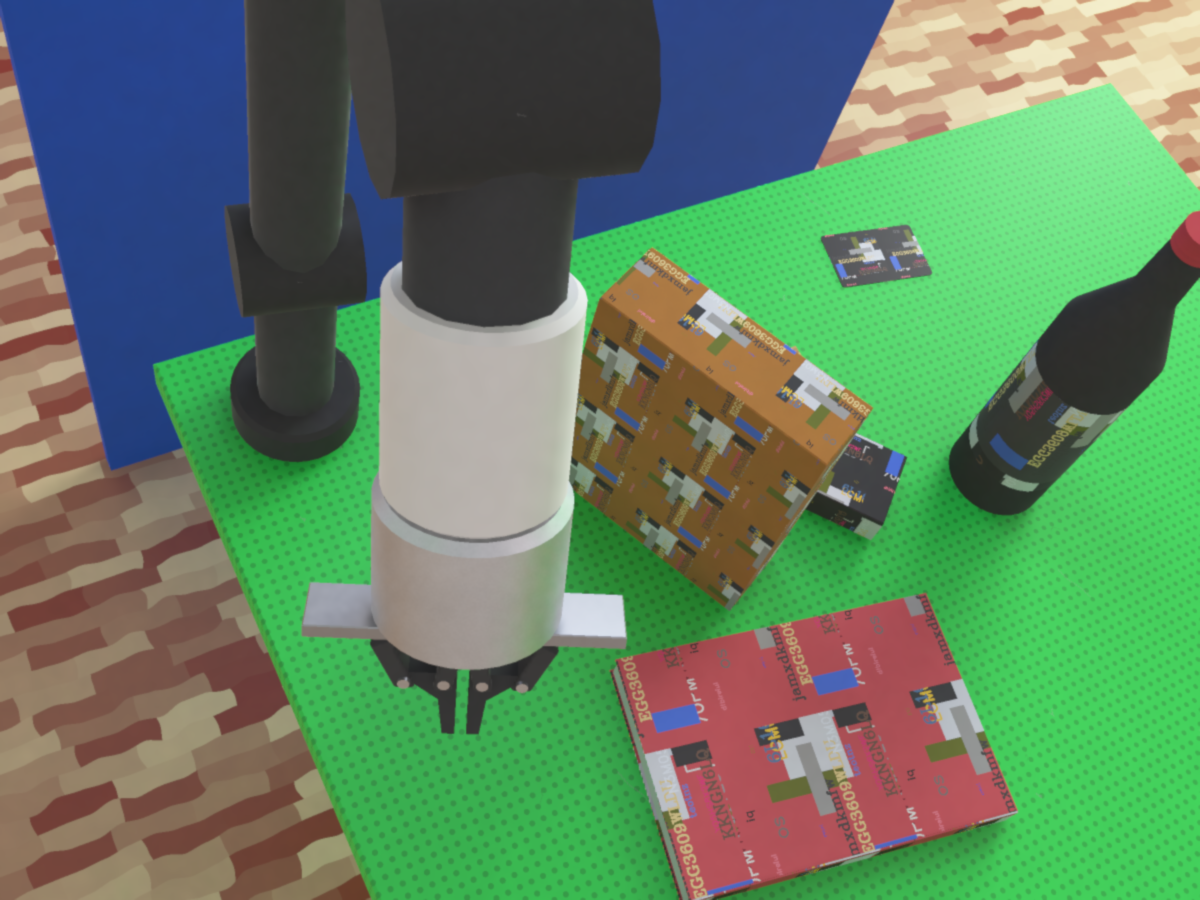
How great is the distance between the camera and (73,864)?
1.440 m

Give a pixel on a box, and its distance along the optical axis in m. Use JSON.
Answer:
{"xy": [701, 427], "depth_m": 0.858}

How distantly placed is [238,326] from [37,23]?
0.502 meters

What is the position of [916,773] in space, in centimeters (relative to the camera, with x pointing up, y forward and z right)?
(-21.5, 93.0, 21.1)

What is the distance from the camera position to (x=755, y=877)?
87.5 cm

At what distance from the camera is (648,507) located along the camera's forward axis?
961 millimetres

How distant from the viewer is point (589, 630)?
0.511m

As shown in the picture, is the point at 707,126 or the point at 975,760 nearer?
the point at 975,760

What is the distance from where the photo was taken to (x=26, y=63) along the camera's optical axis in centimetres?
110.2

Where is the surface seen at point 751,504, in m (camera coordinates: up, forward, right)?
(-0.034, 0.879, 0.095)

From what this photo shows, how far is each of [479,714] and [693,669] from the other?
1.365 feet

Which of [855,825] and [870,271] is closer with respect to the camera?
[855,825]

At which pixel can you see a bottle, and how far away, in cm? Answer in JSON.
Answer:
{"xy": [1075, 381], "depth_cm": 92.5}

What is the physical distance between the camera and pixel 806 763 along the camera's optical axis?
91.9cm

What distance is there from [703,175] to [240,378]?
0.898 m

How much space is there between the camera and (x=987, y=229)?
3.992 ft

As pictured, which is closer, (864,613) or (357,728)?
(357,728)

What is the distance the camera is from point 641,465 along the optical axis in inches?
36.63

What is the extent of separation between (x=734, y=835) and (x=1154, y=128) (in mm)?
1823
